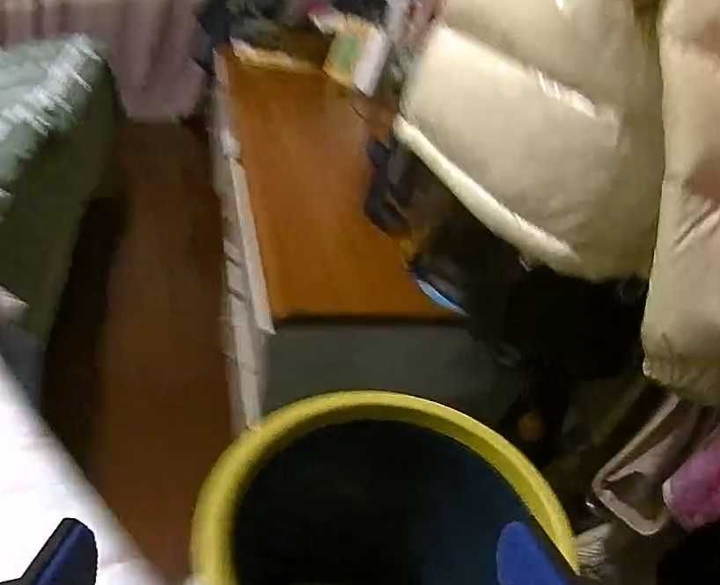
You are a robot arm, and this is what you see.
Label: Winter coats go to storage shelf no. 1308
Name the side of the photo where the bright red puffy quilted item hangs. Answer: Right side, but it's cream, not red
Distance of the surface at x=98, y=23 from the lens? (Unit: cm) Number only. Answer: 225.8
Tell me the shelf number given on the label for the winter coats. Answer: The winter coats go to shelf no. 1308.
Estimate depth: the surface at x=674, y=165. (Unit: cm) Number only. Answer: 28.0
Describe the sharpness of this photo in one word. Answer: Blurry
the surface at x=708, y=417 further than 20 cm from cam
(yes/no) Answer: yes
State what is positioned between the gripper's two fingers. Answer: A round container with a yellow rim
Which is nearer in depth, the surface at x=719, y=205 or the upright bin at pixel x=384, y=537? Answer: surface at x=719, y=205
